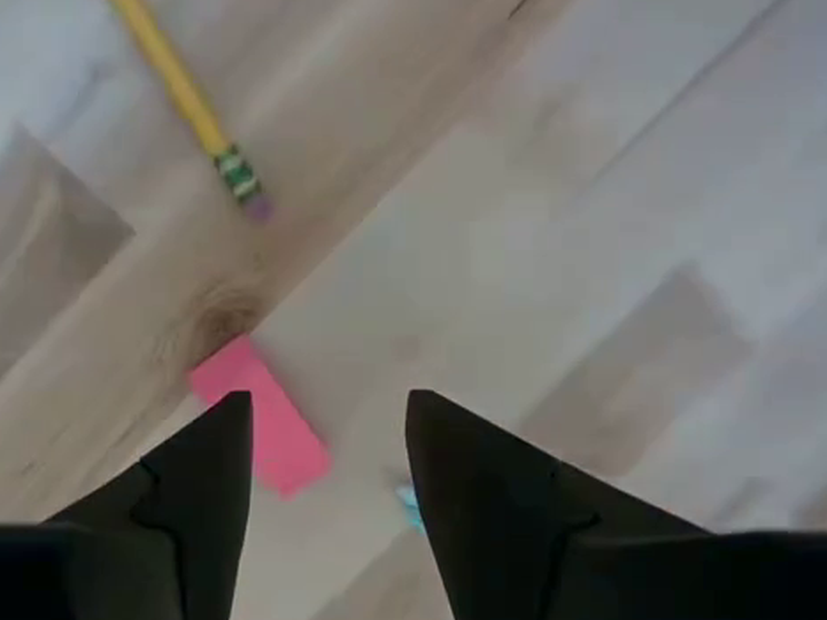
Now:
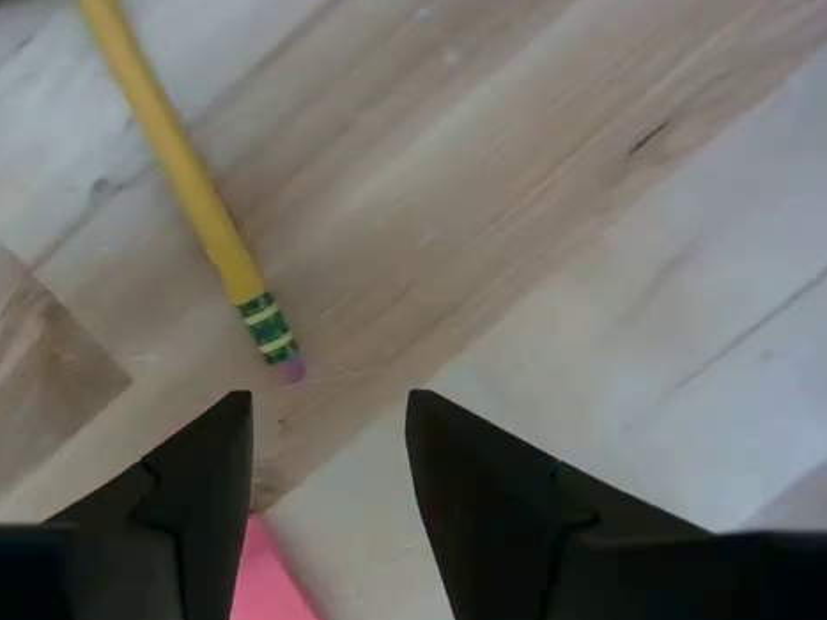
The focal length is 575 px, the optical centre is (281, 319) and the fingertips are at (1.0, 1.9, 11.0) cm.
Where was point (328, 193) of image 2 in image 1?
[273, 61]
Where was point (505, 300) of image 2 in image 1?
[424, 142]
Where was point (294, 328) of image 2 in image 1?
[258, 173]
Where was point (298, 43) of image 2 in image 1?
out of view
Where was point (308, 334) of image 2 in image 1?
[270, 177]
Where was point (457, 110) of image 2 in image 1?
out of view
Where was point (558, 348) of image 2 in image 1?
[469, 181]
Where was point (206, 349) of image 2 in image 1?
[190, 199]
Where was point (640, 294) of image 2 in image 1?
[527, 136]
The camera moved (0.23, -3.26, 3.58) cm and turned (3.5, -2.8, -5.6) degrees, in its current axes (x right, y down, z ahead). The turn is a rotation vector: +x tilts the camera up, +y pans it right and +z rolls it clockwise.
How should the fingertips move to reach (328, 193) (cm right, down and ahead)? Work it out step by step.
In image 1: (273, 61)
Lens distortion: small
With the camera's turn undone = (273, 61) rotated by (-3.5, 2.8, 5.6) degrees = (324, 104)
Shift in y = 104 - 193 = -89 px
Pixels from centre = 104 - 319 = -215 px
Depth = (focal length * move down - pixels from centre * move ahead) / shift = (575 * (-3.26) - (-215) * 3.58) / (-89) = (-1874.5 - (-769.7)) / (-89) = -1104.8 / (-89) = 12.4 cm
Right of the camera = (x - centre x) * depth / focal length = (328 - 281) * 12.4 / 575 = 1.0 cm
Down from the camera = (y - centre y) * depth / focal length = (193 - 319) * 12.4 / 575 = -2.7 cm
From the fingertips = (right, down, depth) - fingertips = (1.0, -2.7, 12.4) - (1.0, 1.9, 11.0) = (0.0, -4.6, 1.4) cm
Between the fingers? no
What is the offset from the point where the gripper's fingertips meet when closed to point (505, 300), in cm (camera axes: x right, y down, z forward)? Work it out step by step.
In image 1: (424, 142)
Lens distortion: small
With the camera's turn undone = (424, 142) rotated by (-3.5, 2.8, 5.6) degrees = (467, 194)
Shift in y = 194 - 300 = -106 px
Pixels from centre = 194 - 319 = -125 px
Depth = (focal length * move down - pixels from centre * move ahead) / shift = (575 * (-3.26) - (-125) * 3.58) / (-106) = (-1874.5 - (-447.5)) / (-106) = -1427 / (-106) = 13.5 cm
Right of the camera = (x - centre x) * depth / focal length = (505 - 281) * 13.5 / 575 = 5.3 cm
Down from the camera = (y - centre y) * depth / focal length = (300 - 319) * 13.5 / 575 = -0.4 cm
From the fingertips = (right, down, depth) - fingertips = (5.3, -0.4, 13.5) - (1.0, 1.9, 11.0) = (4.3, -2.3, 2.5) cm
Between the fingers? no
